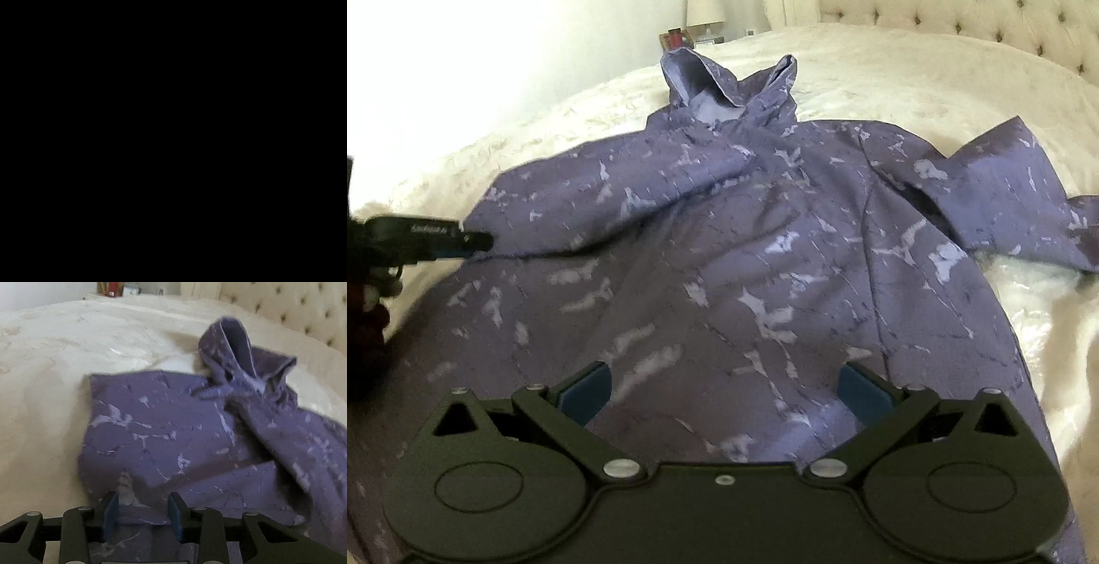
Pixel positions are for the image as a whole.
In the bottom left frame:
Could you check if the purple hoodie near column 177, row 435 is closer to the camera than 15 centimetres? Answer: no
Determine whether the surface at column 299, row 414 or the surface at column 239, row 360 is closer to the camera. Use a full sentence. Answer: Measured from the camera, the closer of the surface at column 299, row 414 and the surface at column 239, row 360 is the surface at column 299, row 414.
Report the depth value at the surface at column 55, row 284. Use a full sentence. Answer: The camera sees the surface at column 55, row 284 at a depth of 109 centimetres.
Tell me how far into the scene the surface at column 9, row 406 sits, measured from the camera. Use a full sentence. Answer: The z-distance from the camera to the surface at column 9, row 406 is 19 centimetres.
Check which of the surface at column 339, row 482 and the surface at column 221, row 491 is farther from the camera. Use a full sentence. Answer: Of the surface at column 339, row 482 and the surface at column 221, row 491, the one sitting further away is the surface at column 339, row 482.
What's the straight distance from the purple hoodie near column 177, row 435 over to the surface at column 239, row 360? Use a full sentence. Answer: The surface at column 239, row 360 lies at a distance from the purple hoodie near column 177, row 435 of about 28 centimetres.
I'm wondering how far the surface at column 9, row 406 is from the surface at column 339, row 482. Use a full sentence. Answer: The 3D distance between the surface at column 339, row 482 and the surface at column 9, row 406 comes to 41 centimetres.
